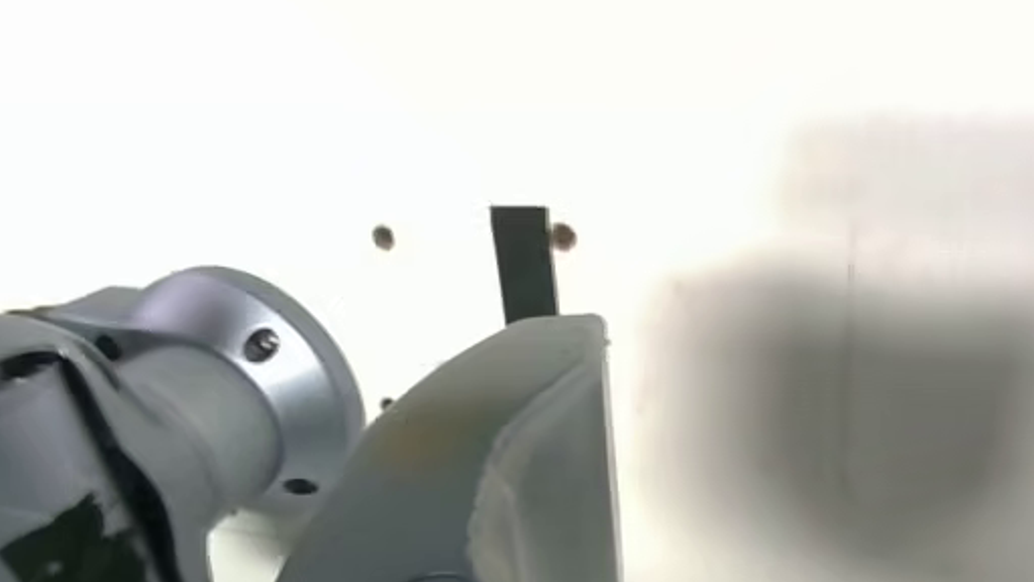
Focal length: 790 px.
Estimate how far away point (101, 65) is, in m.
0.267
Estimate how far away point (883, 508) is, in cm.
25.9
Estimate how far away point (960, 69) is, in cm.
19.7
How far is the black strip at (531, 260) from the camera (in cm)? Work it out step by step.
Real size ≈ 1.9 cm
Edge pixels: (496, 266), (552, 257)
Size in pixels = √((552 - 496)² + (266 - 257)²) = 57 px
Depth = focal length · real size / size in pixels = 790 · 1.9 / 57 = 26.3 cm
